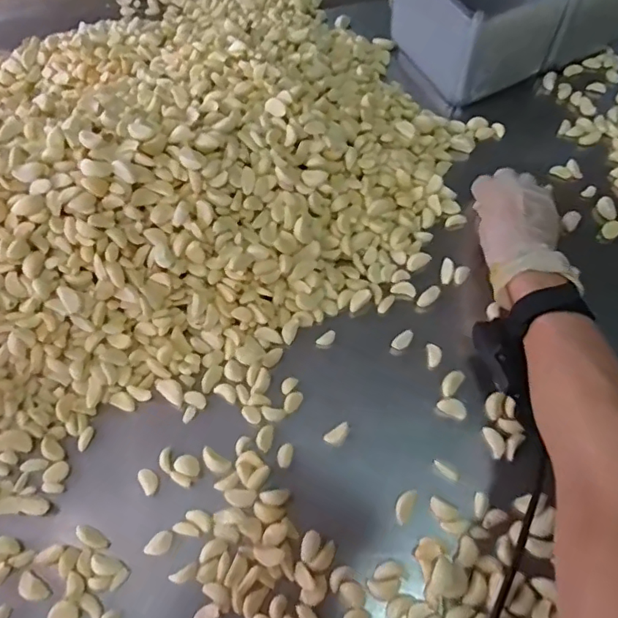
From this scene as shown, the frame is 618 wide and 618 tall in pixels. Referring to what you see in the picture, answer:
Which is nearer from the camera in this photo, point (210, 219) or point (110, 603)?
point (110, 603)

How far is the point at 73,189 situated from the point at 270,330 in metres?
0.23

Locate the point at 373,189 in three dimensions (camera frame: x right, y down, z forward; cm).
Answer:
(7.1, -13.3, 58.7)

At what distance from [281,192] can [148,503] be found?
0.32 m

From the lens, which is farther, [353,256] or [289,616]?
[353,256]

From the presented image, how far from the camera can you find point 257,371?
52.1 cm

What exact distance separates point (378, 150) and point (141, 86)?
278 mm

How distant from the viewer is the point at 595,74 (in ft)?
2.33

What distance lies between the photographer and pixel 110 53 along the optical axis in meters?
0.64

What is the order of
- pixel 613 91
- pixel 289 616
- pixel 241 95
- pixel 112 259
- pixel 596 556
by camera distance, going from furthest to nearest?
pixel 613 91
pixel 241 95
pixel 112 259
pixel 289 616
pixel 596 556

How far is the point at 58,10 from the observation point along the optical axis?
0.81 meters

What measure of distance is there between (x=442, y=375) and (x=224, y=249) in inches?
9.55

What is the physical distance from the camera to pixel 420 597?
17.21 inches

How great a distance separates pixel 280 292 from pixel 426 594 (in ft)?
0.93

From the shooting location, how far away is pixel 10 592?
1.454ft

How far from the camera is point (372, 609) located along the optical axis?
434 mm

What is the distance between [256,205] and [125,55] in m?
0.28

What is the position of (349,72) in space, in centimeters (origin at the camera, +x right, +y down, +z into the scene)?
(4.9, -29.1, 64.3)

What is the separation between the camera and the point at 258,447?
0.49 metres

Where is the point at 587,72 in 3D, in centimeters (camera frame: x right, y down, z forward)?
(37.1, -31.7, 71.0)

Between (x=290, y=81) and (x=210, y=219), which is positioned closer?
(x=210, y=219)

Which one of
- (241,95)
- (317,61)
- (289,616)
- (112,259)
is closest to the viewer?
(289,616)

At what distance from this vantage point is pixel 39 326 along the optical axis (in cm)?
48.7
